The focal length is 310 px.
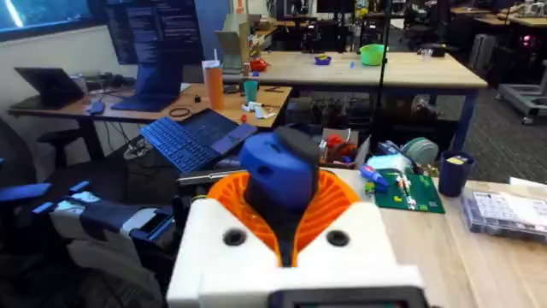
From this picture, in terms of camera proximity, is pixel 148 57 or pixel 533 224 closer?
pixel 533 224

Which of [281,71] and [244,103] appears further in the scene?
[281,71]

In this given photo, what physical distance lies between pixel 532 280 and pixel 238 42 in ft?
7.046

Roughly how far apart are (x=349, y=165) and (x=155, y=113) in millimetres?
1051

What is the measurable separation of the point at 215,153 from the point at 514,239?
861 millimetres

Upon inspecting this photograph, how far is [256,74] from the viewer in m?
2.344

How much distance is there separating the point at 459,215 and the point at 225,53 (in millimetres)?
2010

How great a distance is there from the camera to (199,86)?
2.125 m

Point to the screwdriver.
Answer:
[278,174]

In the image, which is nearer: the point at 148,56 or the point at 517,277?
the point at 517,277

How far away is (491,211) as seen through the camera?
2.601ft

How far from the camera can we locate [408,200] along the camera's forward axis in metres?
0.852

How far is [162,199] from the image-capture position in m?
2.275

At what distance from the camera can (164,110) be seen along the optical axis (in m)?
1.678

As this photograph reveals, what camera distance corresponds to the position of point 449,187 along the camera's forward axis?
85.0 centimetres

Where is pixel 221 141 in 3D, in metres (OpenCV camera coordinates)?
(-0.198, -0.029, 1.120)

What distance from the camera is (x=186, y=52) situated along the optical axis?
1.843m

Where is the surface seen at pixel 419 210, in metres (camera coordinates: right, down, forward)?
(0.373, 0.159, 0.822)
